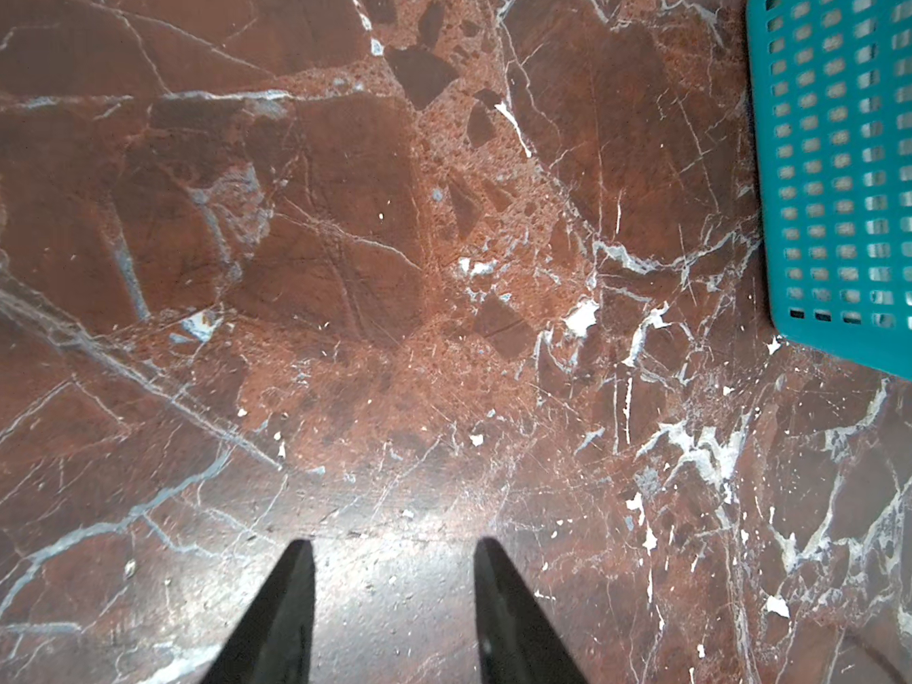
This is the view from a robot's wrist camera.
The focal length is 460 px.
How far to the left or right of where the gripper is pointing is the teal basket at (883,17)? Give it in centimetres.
22.4 cm to the right

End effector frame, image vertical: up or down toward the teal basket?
up

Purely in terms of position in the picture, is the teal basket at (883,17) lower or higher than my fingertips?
higher

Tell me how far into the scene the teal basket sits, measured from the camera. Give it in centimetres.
20.6 cm

